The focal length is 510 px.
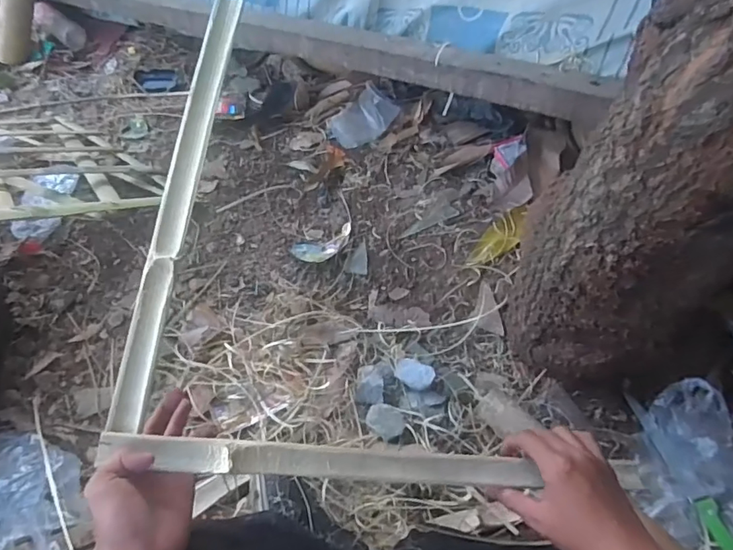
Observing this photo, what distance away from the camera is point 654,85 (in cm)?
37.9

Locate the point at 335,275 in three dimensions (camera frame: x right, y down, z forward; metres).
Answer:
(-0.054, -0.003, 0.857)

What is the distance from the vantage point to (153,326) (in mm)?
469

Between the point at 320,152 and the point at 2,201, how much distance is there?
0.565m

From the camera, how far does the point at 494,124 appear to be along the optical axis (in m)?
0.981

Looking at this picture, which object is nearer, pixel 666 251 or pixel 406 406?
pixel 666 251

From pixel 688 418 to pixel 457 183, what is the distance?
50.1 cm

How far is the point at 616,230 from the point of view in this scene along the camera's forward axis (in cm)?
48.4

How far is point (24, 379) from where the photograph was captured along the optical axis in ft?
2.423

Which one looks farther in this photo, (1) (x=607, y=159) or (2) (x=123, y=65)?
(2) (x=123, y=65)

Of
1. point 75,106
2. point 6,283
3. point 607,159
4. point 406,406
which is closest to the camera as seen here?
point 607,159

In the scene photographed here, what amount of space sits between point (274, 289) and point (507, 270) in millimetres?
372

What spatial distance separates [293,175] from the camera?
39.49 inches

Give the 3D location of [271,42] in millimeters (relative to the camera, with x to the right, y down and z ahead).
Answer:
(-193, -471, 985)

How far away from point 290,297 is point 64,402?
0.352m

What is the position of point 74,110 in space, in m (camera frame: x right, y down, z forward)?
(-0.707, -0.401, 1.164)

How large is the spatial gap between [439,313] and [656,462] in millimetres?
323

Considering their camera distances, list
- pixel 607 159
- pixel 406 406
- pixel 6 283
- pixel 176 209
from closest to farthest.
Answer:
pixel 607 159
pixel 176 209
pixel 406 406
pixel 6 283

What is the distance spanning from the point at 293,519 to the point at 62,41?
139.4cm

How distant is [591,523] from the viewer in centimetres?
45.0

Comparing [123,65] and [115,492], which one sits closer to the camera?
[115,492]

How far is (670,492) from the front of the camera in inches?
25.00

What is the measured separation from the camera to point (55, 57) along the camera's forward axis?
128.1 cm
